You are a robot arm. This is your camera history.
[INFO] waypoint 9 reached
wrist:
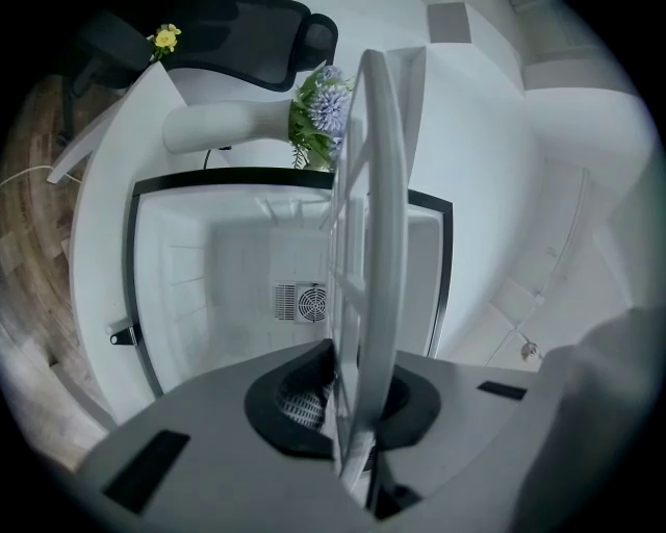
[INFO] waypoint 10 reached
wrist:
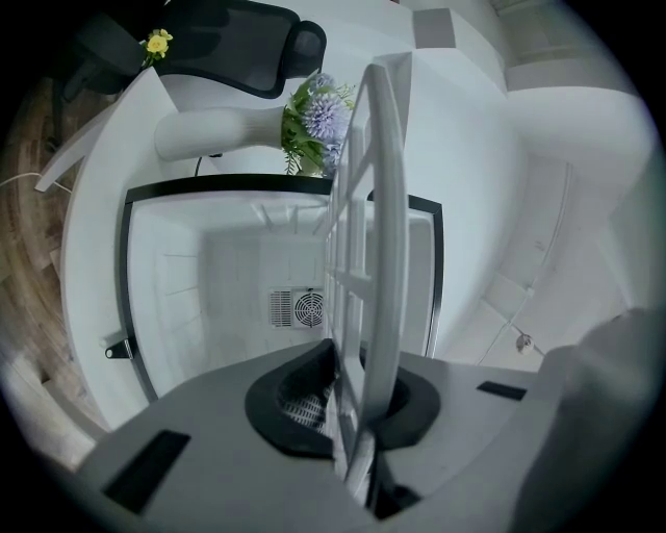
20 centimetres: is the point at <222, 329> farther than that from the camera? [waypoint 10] yes
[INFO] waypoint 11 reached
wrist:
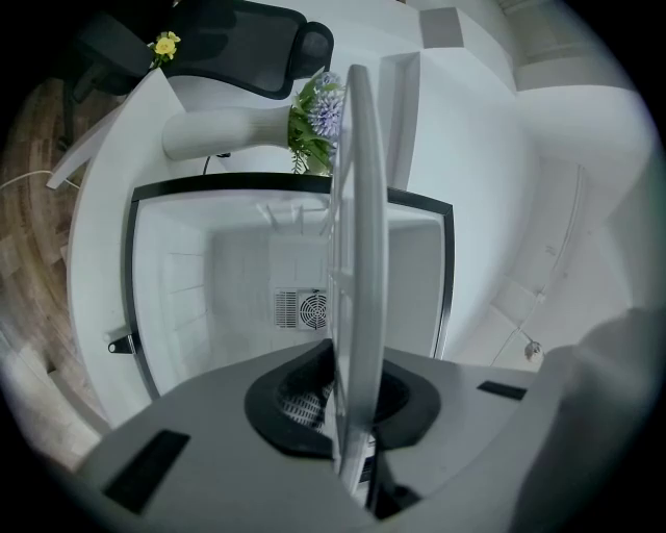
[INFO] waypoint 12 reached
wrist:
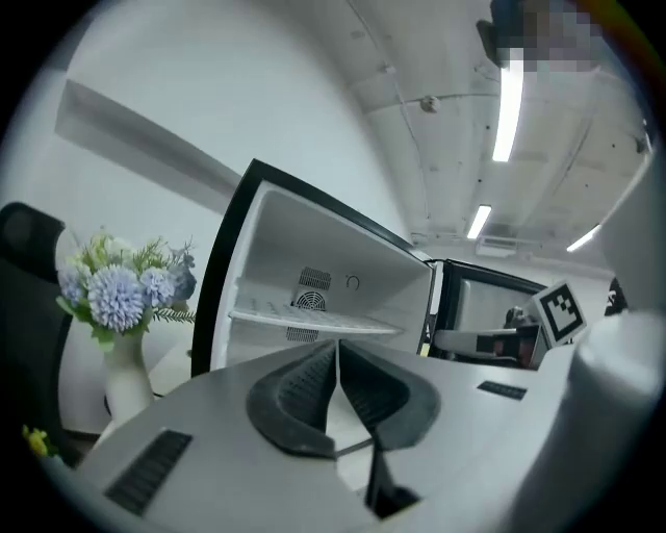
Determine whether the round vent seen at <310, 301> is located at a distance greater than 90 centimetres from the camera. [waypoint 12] no
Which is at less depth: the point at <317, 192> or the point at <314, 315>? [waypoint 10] the point at <317, 192>
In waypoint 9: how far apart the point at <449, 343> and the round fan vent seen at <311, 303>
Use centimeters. 172.8 centimetres
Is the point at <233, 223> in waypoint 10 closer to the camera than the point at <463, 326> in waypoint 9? yes
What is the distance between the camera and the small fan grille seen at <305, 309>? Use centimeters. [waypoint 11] 35.0 centimetres
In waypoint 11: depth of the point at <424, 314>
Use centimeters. 20.4 centimetres
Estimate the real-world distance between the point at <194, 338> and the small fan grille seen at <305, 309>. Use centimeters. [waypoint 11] 24.1 centimetres
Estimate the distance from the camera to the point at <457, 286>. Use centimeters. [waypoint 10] 104.3 centimetres
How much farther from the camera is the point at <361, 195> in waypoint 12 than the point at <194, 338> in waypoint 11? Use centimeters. 112.2 centimetres
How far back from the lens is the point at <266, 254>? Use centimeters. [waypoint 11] 33.3 centimetres
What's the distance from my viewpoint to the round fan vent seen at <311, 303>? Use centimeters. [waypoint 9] 36.0 centimetres
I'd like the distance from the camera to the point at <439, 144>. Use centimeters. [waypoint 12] 148.0 centimetres
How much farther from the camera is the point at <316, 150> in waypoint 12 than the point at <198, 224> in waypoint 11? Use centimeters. 63.9 centimetres
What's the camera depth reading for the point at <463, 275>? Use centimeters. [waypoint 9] 94.1 centimetres
